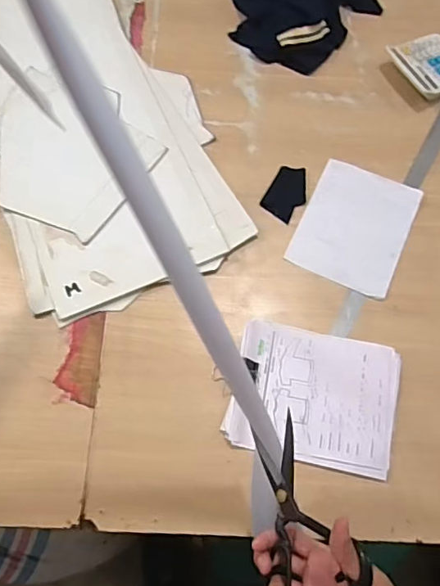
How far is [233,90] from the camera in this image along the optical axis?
873mm

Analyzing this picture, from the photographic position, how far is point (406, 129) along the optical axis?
87.6cm

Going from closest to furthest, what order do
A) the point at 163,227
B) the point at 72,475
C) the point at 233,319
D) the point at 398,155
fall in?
the point at 163,227 < the point at 72,475 < the point at 233,319 < the point at 398,155

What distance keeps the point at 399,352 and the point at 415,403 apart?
73 millimetres

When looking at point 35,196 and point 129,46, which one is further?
point 129,46

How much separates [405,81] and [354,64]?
9.8cm

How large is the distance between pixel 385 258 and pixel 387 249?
16 mm

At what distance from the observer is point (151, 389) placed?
2.349 ft

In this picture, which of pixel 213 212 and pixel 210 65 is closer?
pixel 213 212

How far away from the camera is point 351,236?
0.795m

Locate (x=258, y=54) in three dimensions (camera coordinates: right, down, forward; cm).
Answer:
(6.8, -42.4, 89.5)

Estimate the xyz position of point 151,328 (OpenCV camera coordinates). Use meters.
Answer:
(-0.097, 0.050, 0.737)

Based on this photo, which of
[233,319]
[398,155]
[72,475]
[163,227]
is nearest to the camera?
[163,227]

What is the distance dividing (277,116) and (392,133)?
0.657 ft

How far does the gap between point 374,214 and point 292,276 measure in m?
0.166

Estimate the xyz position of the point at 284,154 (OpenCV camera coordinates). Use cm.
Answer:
(10.6, -22.8, 83.4)

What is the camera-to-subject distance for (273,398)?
70.5 cm

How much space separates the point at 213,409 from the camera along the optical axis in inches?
27.68

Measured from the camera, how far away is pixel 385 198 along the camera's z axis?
2.661 feet

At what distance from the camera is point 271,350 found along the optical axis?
2.386 ft

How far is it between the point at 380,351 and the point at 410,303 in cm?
9.6

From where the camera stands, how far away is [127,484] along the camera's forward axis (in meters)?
0.670
